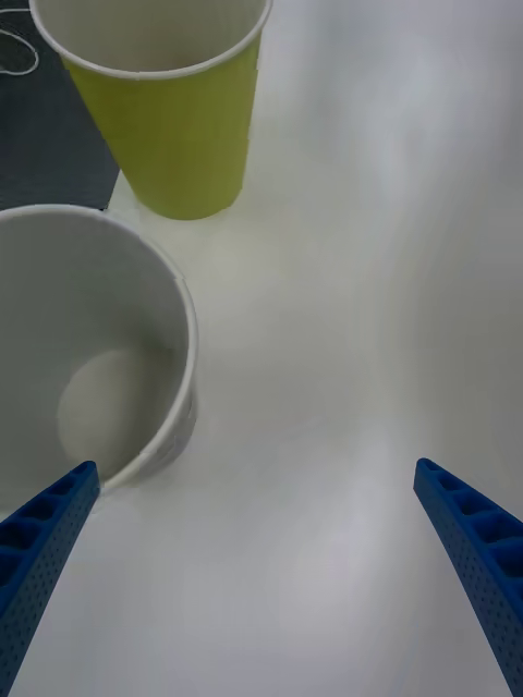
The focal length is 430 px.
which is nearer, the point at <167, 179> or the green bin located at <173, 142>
The green bin located at <173, 142>
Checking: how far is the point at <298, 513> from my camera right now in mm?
452mm
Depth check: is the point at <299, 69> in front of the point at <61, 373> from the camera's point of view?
Nope
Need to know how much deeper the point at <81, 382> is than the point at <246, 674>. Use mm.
86mm
